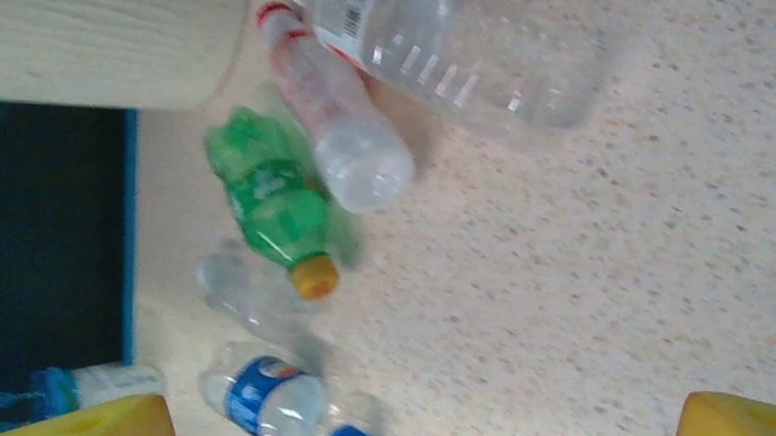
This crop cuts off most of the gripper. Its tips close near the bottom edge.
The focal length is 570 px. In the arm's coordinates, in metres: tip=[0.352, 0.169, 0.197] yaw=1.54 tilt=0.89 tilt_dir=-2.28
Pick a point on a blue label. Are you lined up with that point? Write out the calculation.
Blue label: pixel (266, 371)
Going straight down, the gripper lands at: (744, 315)
Gap right in the picture ≈ -0.302 m
Gap up in the picture ≈ -0.061 m
Picture right, in the arm's axes = (cos(yaw), sin(yaw)) = (cos(1.54), sin(1.54)) = (0.031, 1.000)
Picture up, in the arm's axes = (-sin(yaw), cos(yaw)) = (-1.000, 0.031)
Move = gap right × picture right + gap up × picture up = -0.302 × (0.031, 1.000) + (-0.061) × (-1.000, 0.031) = (0.052, -0.304) m
New position = tip + move = (0.352, 0.169) + (0.052, -0.304) = (0.404, -0.135) m
Length of the move = √(0.052² + (-0.304)²) = 0.308 m
Lined up (within 0.02 m)? 0.308 ≥ 0.02, so no
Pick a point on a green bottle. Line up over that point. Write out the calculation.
Green bottle: pixel (283, 215)
Going straight down, the gripper lands at: (744, 315)
Gap right in the picture ≈ -0.264 m
Gap up in the picture ≈ 0.050 m
Picture right, in the arm's axes = (cos(yaw), sin(yaw)) = (cos(1.54), sin(1.54)) = (0.031, 1.000)
Picture up, in the arm's axes = (-sin(yaw), cos(yaw)) = (-1.000, 0.031)
Move = gap right × picture right + gap up × picture up = -0.264 × (0.031, 1.000) + 0.050 × (-1.000, 0.031) = (-0.058, -0.262) m
New position = tip + move = (0.352, 0.169) + (-0.058, -0.262) = (0.294, -0.093) m
Length of the move = √((-0.058)² + (-0.262)²) = 0.268 m
Lined up before moving (within 0.02 m)? 0.268 ≥ 0.02, so no
